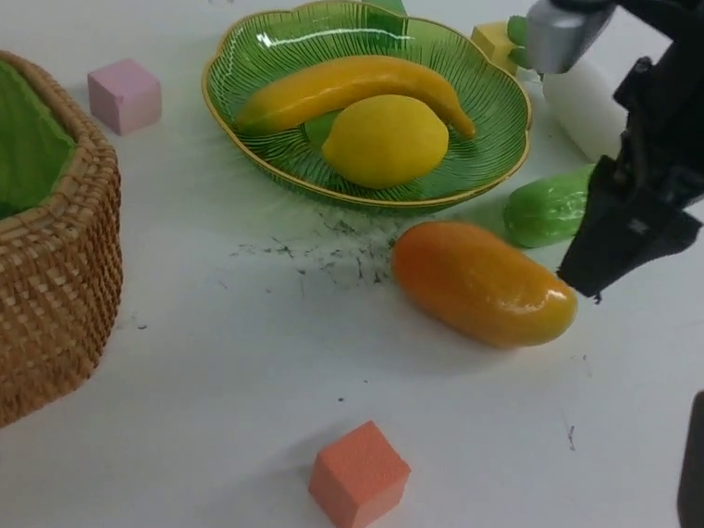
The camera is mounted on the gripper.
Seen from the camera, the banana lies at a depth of 628 millimetres.
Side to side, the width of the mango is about 61 millimetres.
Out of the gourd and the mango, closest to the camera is the mango.
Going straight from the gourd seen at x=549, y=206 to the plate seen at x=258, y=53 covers 263 millimetres.
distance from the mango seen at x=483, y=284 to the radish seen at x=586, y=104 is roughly 240 millimetres
